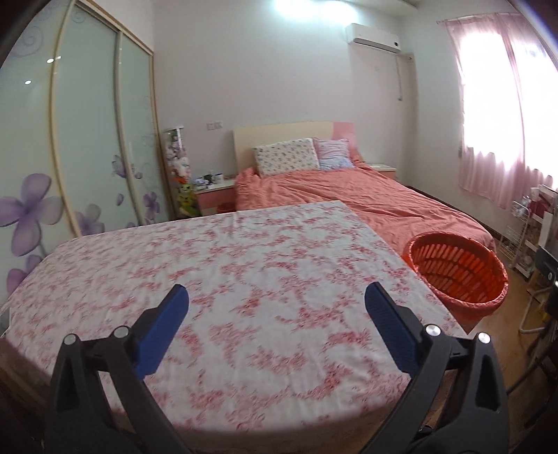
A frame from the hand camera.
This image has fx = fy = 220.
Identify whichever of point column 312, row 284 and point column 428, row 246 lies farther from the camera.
Point column 428, row 246
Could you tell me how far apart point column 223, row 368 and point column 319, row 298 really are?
6.9 inches
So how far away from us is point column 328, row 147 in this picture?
92.7 inches
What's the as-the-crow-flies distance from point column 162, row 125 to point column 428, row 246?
106.7 inches
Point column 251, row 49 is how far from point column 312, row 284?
107.2 inches
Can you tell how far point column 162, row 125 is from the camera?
82.2 inches
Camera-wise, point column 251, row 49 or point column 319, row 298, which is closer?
Point column 319, row 298
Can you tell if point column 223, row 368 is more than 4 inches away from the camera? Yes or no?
Yes
